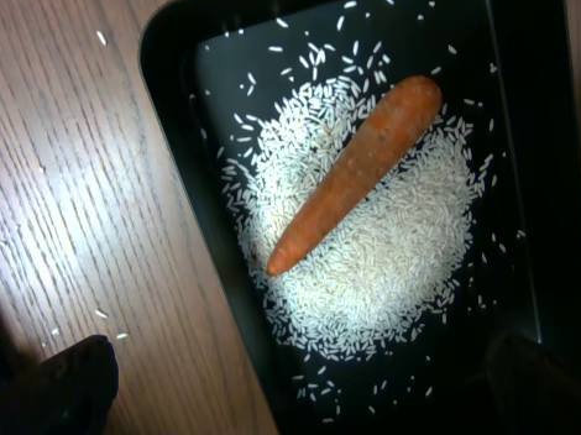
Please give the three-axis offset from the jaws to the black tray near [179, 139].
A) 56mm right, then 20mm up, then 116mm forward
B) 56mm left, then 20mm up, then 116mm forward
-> B
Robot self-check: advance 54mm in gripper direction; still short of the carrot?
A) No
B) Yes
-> B
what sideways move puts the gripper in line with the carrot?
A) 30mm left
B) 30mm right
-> B
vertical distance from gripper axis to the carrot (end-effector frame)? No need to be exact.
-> 4mm up
